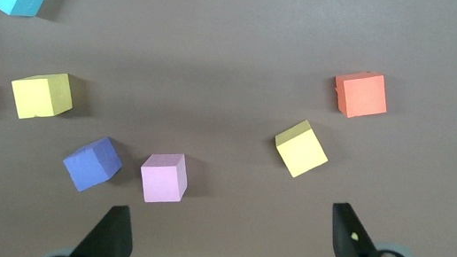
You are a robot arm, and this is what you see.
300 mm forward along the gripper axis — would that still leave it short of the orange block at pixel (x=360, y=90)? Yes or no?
Yes.
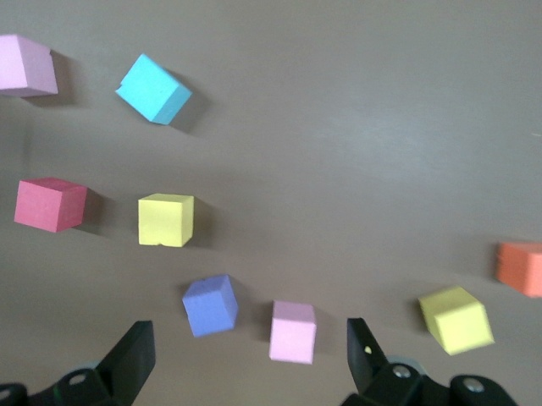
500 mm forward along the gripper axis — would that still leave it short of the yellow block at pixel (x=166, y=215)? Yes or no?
No.
